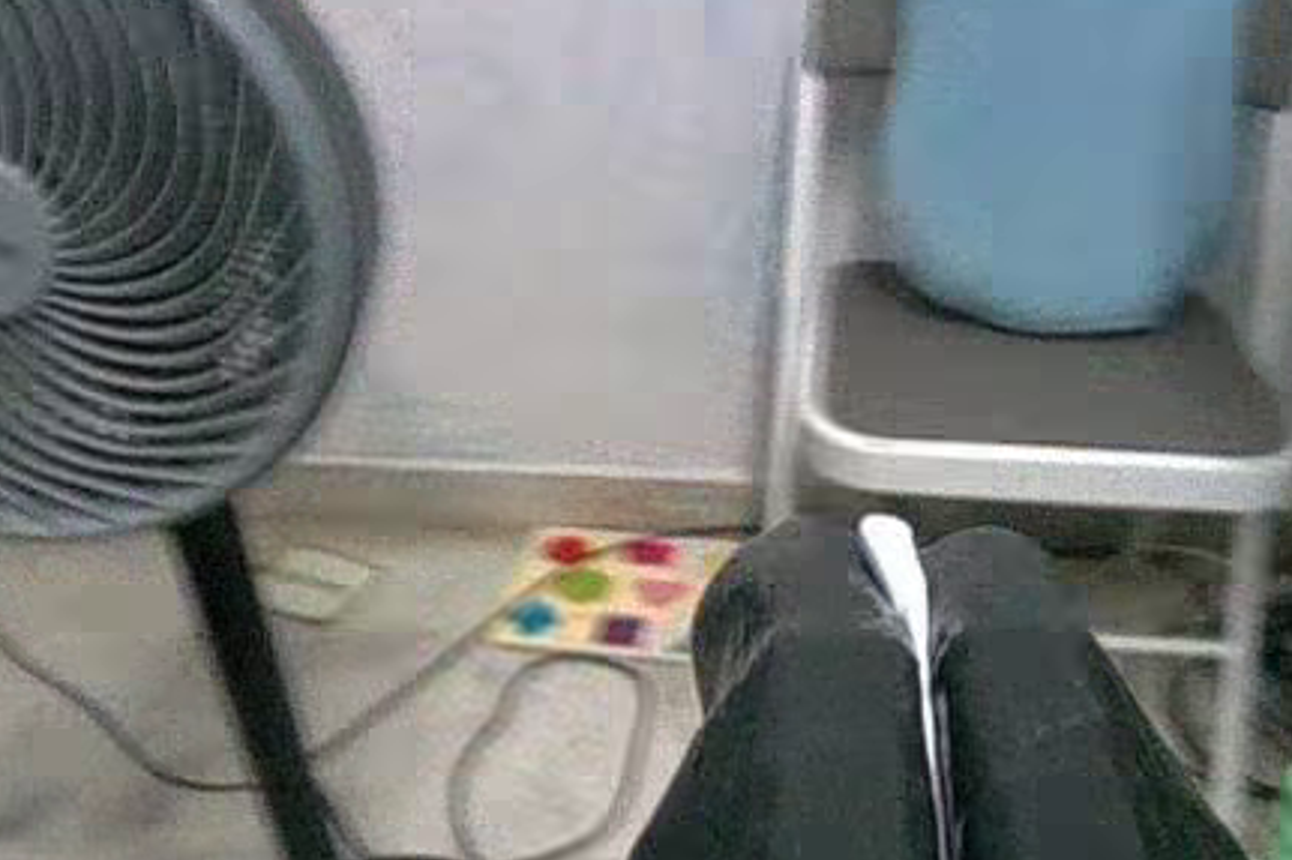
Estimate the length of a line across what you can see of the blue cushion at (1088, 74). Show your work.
Real size: about 25.9 cm
Edge pixels: (897, 68), (1241, 79)
Size in the image = sqrt((1241 - 897)^2 + (79 - 68)^2) = 344 px
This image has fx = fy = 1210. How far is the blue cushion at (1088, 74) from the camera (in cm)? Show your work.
Distance from the camera = focal length * real size / size in the image = 1210 * 25.9 / 344 = 91.1 cm
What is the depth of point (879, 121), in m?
1.007
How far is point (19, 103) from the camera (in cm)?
40.9
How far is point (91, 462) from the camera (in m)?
0.464
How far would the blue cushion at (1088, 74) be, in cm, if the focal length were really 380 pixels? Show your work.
Distance from the camera = focal length * real size / size in the image = 380 * 25.9 / 344 = 28.6 cm
